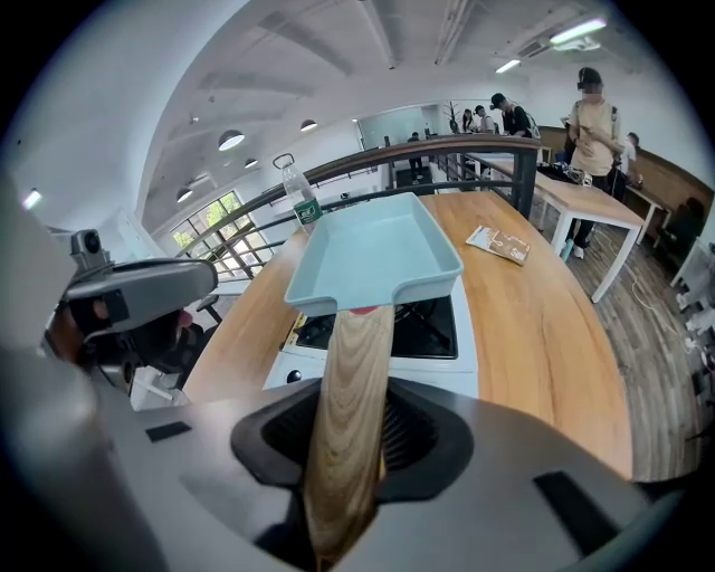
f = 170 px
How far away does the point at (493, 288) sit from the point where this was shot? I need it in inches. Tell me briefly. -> The camera sees the point at (493, 288) at a depth of 11 inches.
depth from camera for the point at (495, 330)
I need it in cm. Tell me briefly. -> In this image, the depth of the point at (495, 330) is roughly 23 centimeters.
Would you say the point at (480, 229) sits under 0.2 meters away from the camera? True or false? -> False
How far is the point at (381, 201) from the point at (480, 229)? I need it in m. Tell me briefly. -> distance from the point at (381, 201) to the point at (480, 229) is roughly 0.36 meters
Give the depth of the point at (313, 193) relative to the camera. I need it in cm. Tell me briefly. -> From the lens, the point at (313, 193) is about 53 centimeters away.
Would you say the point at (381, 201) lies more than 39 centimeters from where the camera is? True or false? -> False
